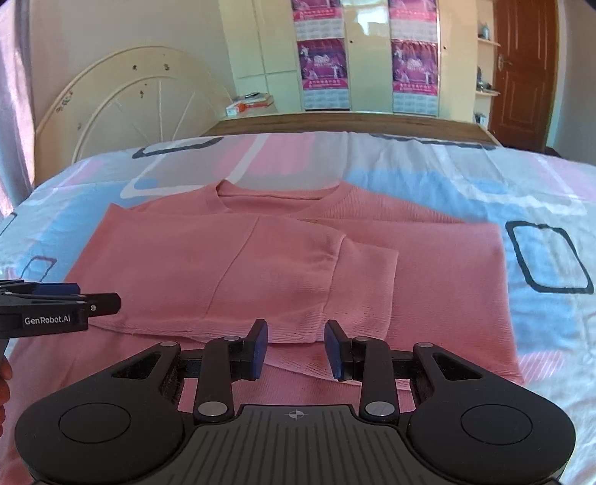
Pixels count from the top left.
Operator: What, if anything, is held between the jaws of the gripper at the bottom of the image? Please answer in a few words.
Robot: Nothing
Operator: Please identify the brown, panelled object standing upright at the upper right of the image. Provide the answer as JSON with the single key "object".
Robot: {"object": "door"}
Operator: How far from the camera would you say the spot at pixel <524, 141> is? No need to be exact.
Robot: Relative to the camera, the spot at pixel <524, 141> sits at a depth of 2.2 m.
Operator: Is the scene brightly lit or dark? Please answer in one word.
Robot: Bright
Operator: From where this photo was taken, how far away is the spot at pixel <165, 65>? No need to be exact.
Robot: The camera sees the spot at pixel <165, 65> at a depth of 1.3 m.
